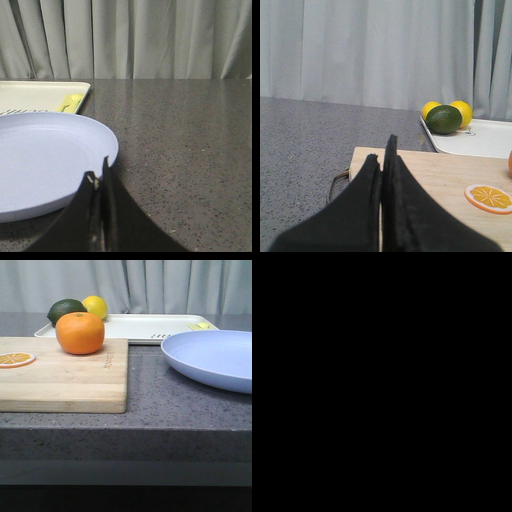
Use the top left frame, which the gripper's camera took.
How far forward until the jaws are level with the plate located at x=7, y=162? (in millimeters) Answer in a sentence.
The remaining forward travel before the fingers are even with the plate located at x=7, y=162 is 186 mm.

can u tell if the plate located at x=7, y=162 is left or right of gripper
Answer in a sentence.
The plate located at x=7, y=162 lies to the gripper's left.

